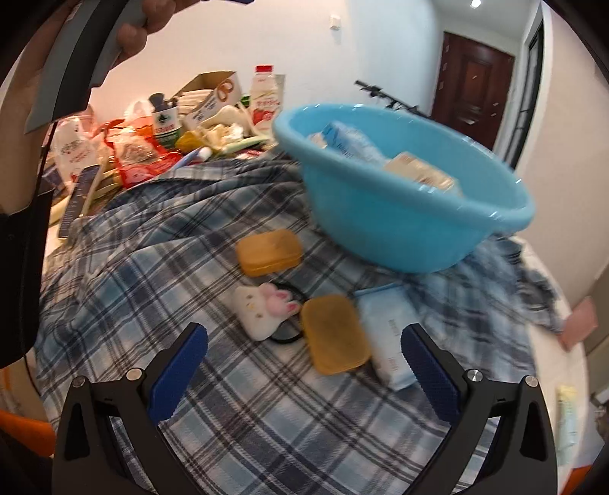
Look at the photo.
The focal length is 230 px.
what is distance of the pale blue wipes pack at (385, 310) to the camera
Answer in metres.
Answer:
About 0.178 metres
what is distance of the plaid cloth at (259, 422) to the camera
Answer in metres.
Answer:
About 0.128 metres
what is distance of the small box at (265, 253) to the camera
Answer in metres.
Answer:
About 0.216 metres
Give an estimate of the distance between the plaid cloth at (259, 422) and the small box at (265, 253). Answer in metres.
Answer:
About 0.145 metres
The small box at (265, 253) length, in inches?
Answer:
About 2.4 inches
